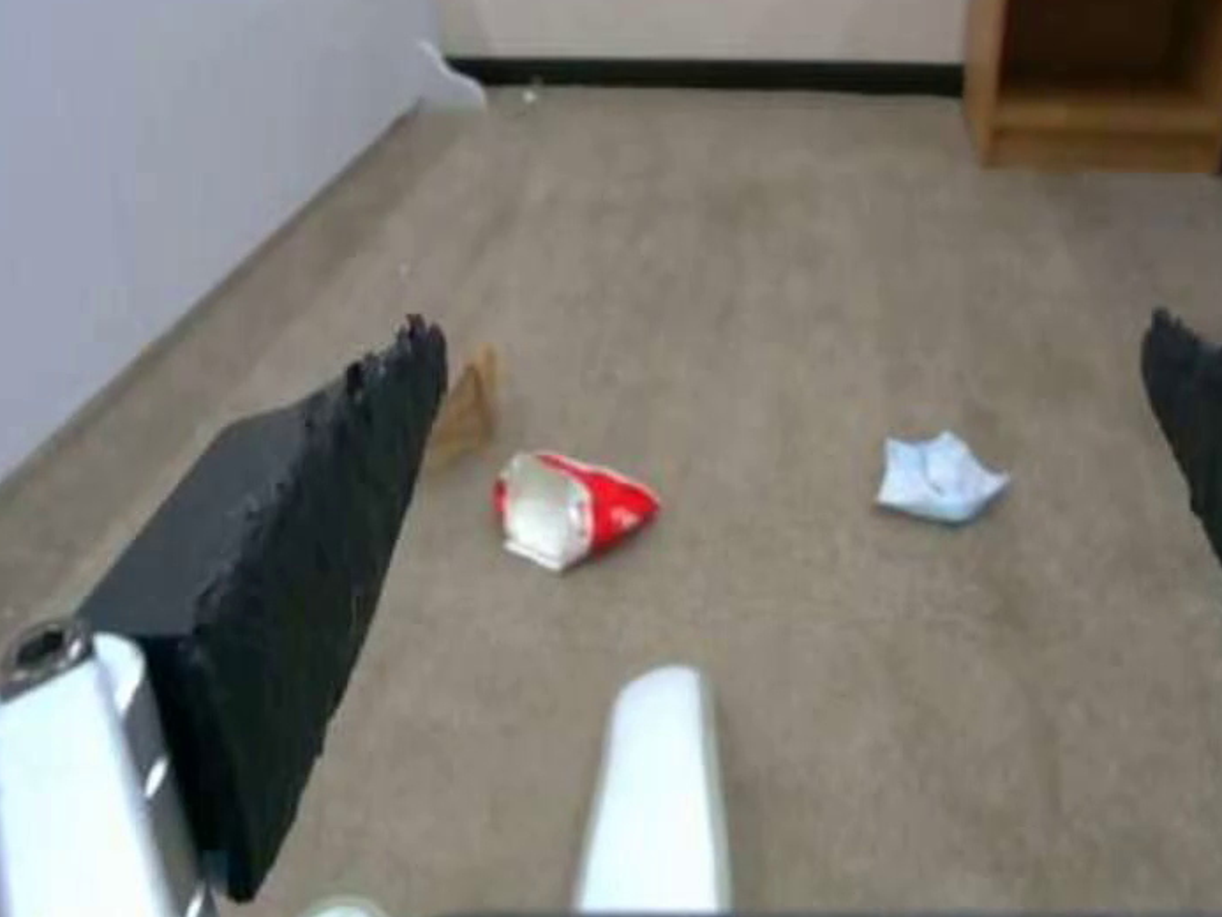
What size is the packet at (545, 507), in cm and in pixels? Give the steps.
Physical size: about 14.4 cm
Edge pixels: (493, 490), (629, 535)
Apparent size = sqrt((629 - 493)^2 + (535 - 490)^2) = 143 px
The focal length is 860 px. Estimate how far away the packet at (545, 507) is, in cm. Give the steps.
Depth = focal length * physical size / apparent size = 860 * 14.4 / 143 = 86.6 cm
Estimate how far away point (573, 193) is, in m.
1.449
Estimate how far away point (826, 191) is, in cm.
144.1
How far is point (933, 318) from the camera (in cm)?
114.0
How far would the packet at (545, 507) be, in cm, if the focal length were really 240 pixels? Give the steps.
Depth = focal length * physical size / apparent size = 240 * 14.4 / 143 = 24.2 cm
